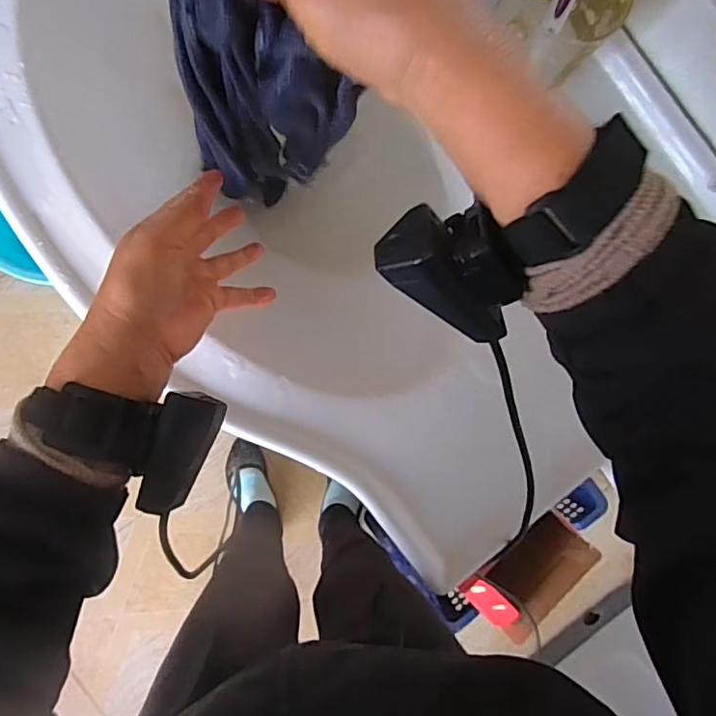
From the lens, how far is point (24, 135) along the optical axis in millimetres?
441

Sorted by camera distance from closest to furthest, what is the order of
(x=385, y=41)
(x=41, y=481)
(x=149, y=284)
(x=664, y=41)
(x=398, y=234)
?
1. (x=385, y=41)
2. (x=398, y=234)
3. (x=41, y=481)
4. (x=149, y=284)
5. (x=664, y=41)

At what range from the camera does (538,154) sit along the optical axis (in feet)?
0.642

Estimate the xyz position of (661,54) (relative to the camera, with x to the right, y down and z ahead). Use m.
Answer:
(0.253, -0.254, 0.453)

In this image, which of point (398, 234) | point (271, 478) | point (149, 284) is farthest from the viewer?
point (271, 478)

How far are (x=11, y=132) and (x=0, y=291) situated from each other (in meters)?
0.920

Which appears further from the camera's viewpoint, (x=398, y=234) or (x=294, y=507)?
(x=294, y=507)

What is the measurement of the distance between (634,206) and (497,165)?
0.052 m

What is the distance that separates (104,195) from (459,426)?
1.156 ft

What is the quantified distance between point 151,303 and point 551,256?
0.222 m

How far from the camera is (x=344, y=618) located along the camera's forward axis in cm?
75.7

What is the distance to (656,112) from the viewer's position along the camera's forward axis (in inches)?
18.61

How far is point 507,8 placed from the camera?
0.383m

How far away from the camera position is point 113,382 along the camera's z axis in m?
0.310

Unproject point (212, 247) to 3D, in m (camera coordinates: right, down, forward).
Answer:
(-0.111, -0.085, 0.418)

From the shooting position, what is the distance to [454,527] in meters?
0.470

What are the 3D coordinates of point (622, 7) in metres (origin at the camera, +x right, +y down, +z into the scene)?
(0.192, -0.255, 0.392)

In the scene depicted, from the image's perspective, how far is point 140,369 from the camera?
1.050 ft

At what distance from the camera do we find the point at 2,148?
43.1cm

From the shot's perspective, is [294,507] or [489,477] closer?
[489,477]

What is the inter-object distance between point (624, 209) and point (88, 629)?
1.413m

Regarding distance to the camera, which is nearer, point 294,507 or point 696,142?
point 696,142

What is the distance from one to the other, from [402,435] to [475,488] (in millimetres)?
74
